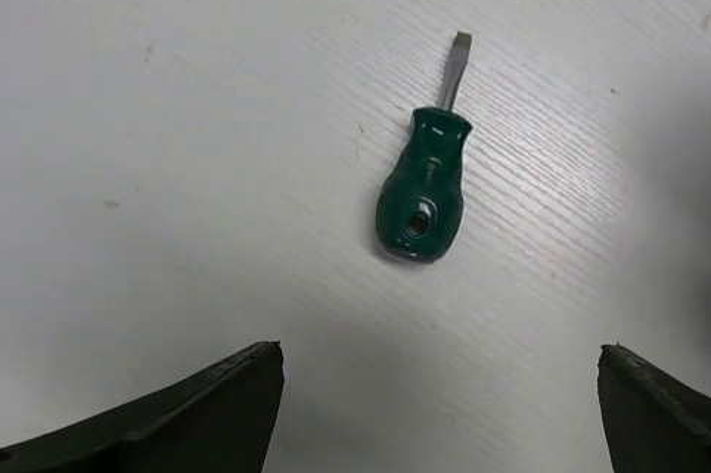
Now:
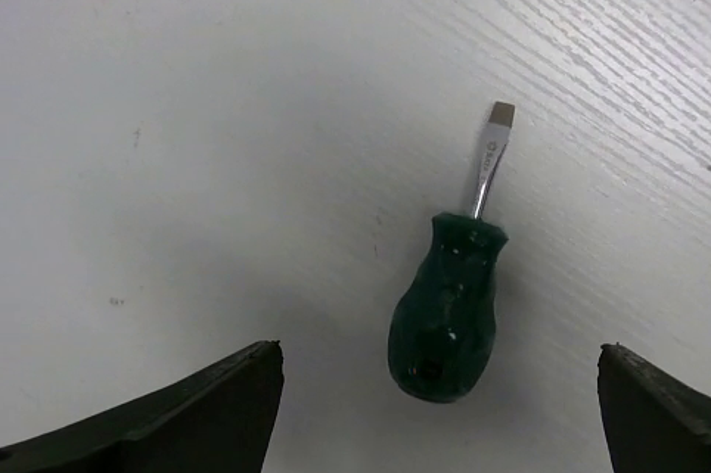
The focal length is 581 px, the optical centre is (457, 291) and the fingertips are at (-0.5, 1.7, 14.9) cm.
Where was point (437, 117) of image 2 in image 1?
[410, 44]
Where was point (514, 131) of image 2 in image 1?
[471, 55]
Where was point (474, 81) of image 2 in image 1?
[439, 20]
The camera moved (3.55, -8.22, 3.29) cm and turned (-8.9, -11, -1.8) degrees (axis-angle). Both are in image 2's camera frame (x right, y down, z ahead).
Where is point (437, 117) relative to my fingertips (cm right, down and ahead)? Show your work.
Same point in image 1: (410, 44)
Lens distortion: small
With the camera's turn undone = (410, 44) rotated by (8.9, 11, 1.8) degrees = (533, -72)
Disparity in y = -72 - 117 = -189 px
Pixels from centre = -72 - 291 = -363 px
Depth = (focal length · move down - pixels from centre · move ahead) / disparity = (581 · (-8.22) - (-363) · 3.29) / (-189) = (-4775.82 - (-1194.27)) / (-189) = -3581.55 / (-189) = 18.9 cm
Right of the camera = (x - centre x) · depth / focal length = (437 - 457) · 18.9 / 581 = -0.7 cm
Down from the camera = (y - centre y) · depth / focal length = (117 - 291) · 18.9 / 581 = -5.7 cm
From the fingertips = (right, down, depth) - fingertips = (-0.7, -5.7, 18.9) - (-0.5, 1.7, 14.9) = (-0.2, -7.4, 4.0) cm
Between the fingers? no
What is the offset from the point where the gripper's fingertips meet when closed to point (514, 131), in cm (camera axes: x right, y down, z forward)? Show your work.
Same point in image 1: (471, 55)
Lens distortion: small
With the camera's turn undone = (471, 55) rotated by (8.9, 11, 1.8) degrees = (601, -64)
Disparity in y = -64 - 131 = -195 px
Pixels from centre = -64 - 291 = -355 px
Depth = (focal length · move down - pixels from centre · move ahead) / disparity = (581 · (-8.22) - (-355) · 3.29) / (-195) = (-4775.82 - (-1167.95)) / (-195) = -3607.87 / (-195) = 18.5 cm
Right of the camera = (x - centre x) · depth / focal length = (514 - 457) · 18.5 / 581 = 1.8 cm
Down from the camera = (y - centre y) · depth / focal length = (131 - 291) · 18.5 / 581 = -5.1 cm
From the fingertips = (right, down, depth) - fingertips = (1.8, -5.1, 18.5) - (-0.5, 1.7, 14.9) = (2.3, -6.8, 3.6) cm
Between the fingers? no
